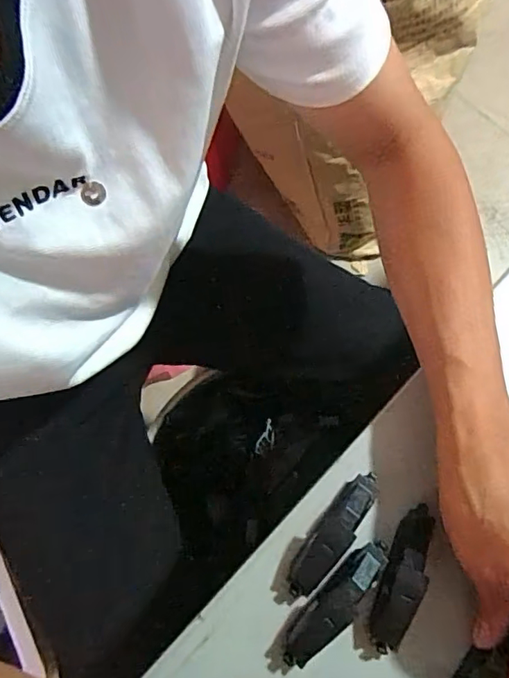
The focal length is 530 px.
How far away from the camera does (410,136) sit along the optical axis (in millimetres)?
333

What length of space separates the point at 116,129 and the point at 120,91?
0.017 m

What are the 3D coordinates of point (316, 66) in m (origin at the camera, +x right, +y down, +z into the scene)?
(0.033, -0.146, 0.281)

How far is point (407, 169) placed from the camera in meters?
0.333

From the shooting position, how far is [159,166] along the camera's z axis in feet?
0.901

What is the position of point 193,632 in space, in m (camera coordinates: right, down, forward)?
(-0.035, 0.165, 0.296)

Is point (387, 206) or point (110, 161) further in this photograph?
point (387, 206)

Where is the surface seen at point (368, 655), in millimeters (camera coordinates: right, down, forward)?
(64, 178, 296)

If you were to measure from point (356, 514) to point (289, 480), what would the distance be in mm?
227

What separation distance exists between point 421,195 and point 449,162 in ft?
0.102

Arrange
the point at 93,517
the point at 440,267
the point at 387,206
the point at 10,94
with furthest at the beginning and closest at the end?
the point at 93,517 > the point at 387,206 > the point at 440,267 > the point at 10,94

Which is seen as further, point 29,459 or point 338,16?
point 29,459

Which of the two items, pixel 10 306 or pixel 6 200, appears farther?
pixel 10 306

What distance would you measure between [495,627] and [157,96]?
0.327 m

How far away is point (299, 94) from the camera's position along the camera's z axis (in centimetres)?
29.7

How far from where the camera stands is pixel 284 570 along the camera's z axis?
1.008 feet

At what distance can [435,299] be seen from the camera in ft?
1.041

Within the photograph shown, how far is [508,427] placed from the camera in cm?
29.9

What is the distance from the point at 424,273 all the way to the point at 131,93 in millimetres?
194

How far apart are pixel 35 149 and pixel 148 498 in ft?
1.125

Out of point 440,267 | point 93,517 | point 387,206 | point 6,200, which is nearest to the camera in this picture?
point 6,200

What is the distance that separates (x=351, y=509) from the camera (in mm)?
303

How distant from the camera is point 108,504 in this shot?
0.457m
